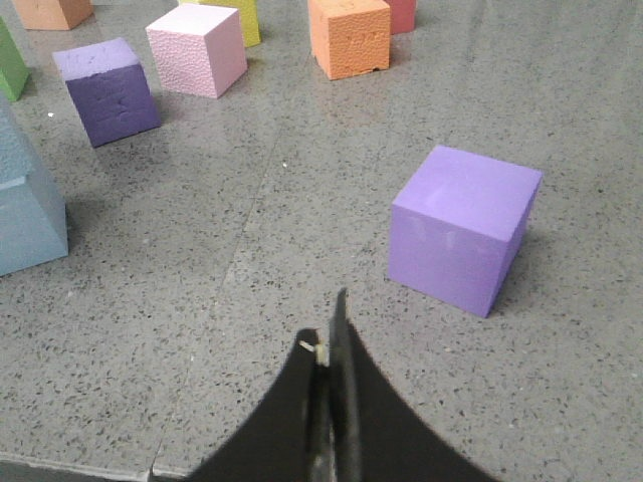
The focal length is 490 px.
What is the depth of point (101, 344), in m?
0.272
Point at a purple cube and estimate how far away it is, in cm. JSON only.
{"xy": [460, 211], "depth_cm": 24.4}
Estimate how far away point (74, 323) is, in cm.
28.3
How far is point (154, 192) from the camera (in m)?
0.366
